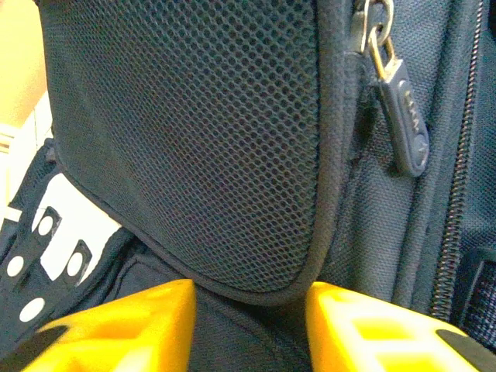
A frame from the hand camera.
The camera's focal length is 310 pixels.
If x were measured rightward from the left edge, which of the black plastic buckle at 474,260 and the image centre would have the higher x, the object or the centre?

the object

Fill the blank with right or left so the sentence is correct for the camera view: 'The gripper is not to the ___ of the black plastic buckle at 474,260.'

right

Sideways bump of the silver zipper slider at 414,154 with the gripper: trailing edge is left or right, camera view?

left

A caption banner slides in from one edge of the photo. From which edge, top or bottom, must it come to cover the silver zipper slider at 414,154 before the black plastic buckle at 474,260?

top

